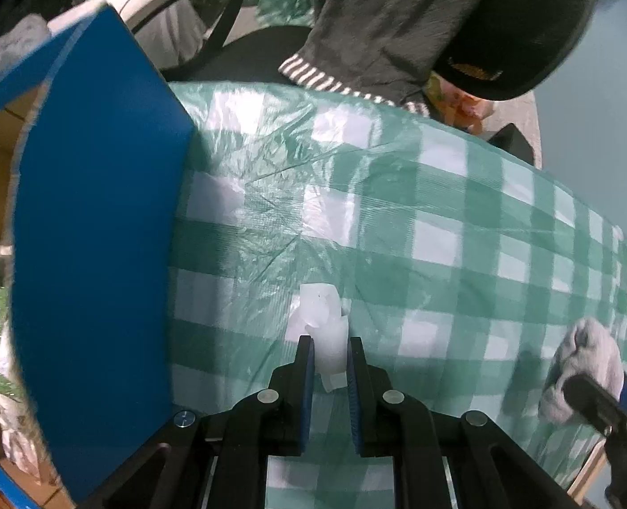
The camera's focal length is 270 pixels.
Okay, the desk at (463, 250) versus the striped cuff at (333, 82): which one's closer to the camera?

desk

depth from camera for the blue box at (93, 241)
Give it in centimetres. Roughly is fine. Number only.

8

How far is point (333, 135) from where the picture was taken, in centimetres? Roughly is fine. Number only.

16

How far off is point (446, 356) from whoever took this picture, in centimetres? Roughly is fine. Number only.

15

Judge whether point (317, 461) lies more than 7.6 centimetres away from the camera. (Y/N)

Y

